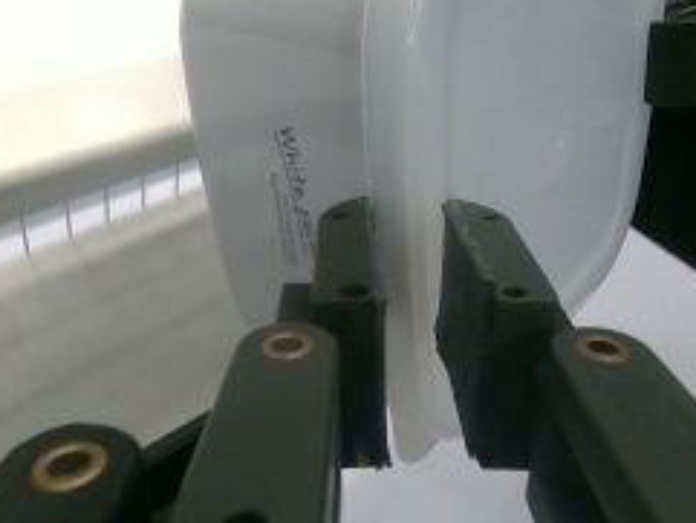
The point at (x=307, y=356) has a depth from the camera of 73mm.
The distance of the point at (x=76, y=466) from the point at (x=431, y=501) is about 302mm.
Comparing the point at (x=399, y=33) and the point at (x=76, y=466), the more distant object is the point at (x=399, y=33).
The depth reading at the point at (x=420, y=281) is 122mm.
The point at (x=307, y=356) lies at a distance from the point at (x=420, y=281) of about 53mm.
